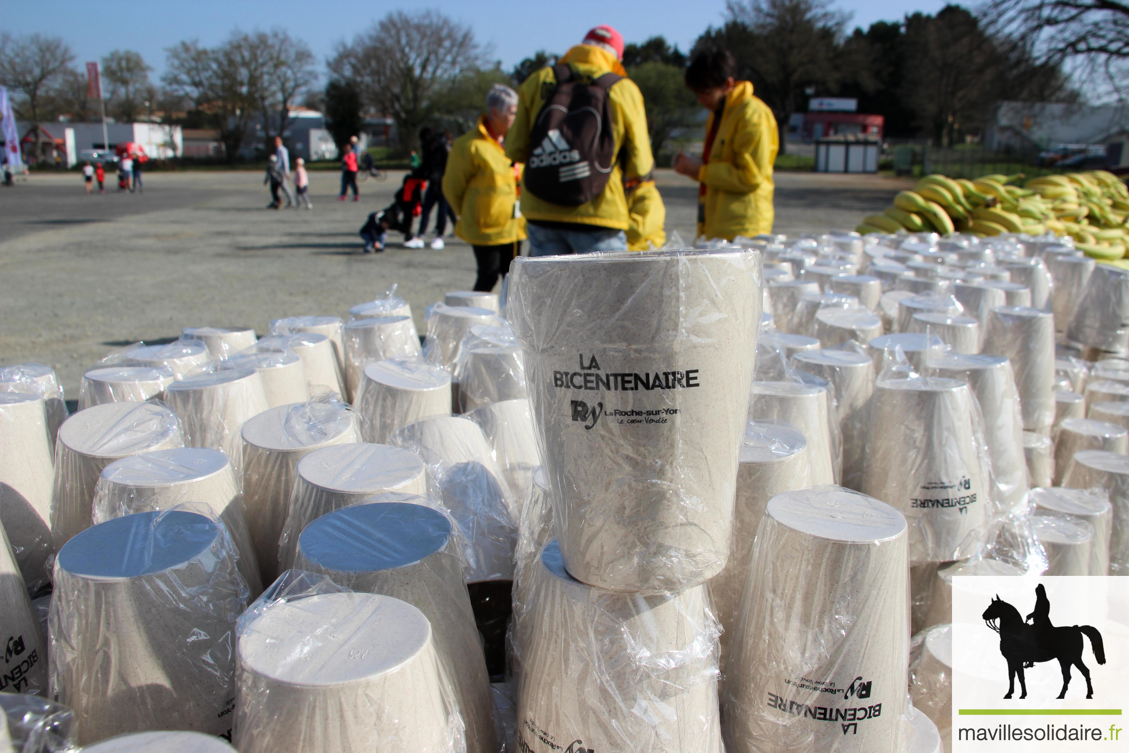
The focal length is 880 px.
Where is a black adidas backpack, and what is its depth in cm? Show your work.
Location: (571, 141)
Edge pixels: (559, 203), (584, 80)
Apparent size = √((584 − 559)² + (203 − 80)²) = 126 px
Actual size ≈ 46.1 cm
Distance from the camera = focal length × actual size ÷ apparent size = 880 × 46.1 ÷ 126 = 322.0 cm
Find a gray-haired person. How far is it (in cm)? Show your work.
Location: (488, 190)
Edge pixels: (488, 289), (490, 90)
Apparent size = √((490 − 488)² + (289 − 90)²) = 199 px
Actual size ≈ 102.2 cm
Distance from the camera = focal length × actual size ÷ apparent size = 880 × 102.2 ÷ 199 = 451.9 cm
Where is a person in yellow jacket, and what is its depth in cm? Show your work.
Location: (628, 141)
Edge pixels: (576, 252), (599, 26)
Apparent size = √((599 − 576)² + (252 − 26)²) = 227 px
Actual size ≈ 88.0 cm
Distance from the camera = focal length × actual size ÷ apparent size = 880 × 88.0 ÷ 227 = 341.1 cm
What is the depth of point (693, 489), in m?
1.432
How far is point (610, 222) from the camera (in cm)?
337.3
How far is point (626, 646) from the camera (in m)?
1.464
